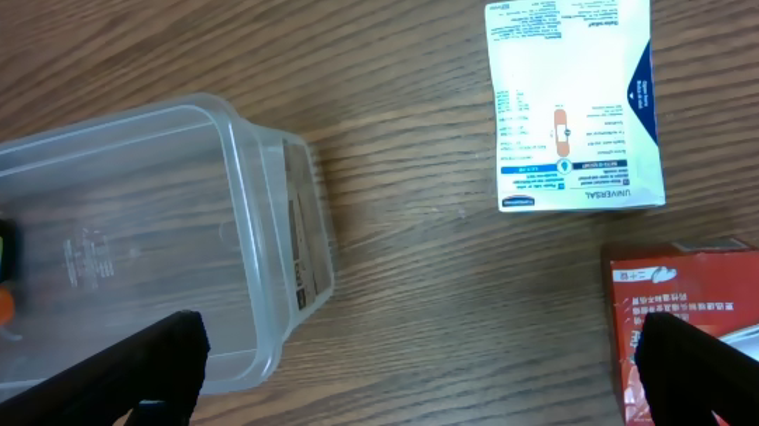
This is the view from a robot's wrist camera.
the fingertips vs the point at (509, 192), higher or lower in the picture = lower
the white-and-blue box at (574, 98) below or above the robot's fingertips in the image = above
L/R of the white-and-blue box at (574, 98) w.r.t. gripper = right
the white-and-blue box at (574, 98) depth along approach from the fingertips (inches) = 6
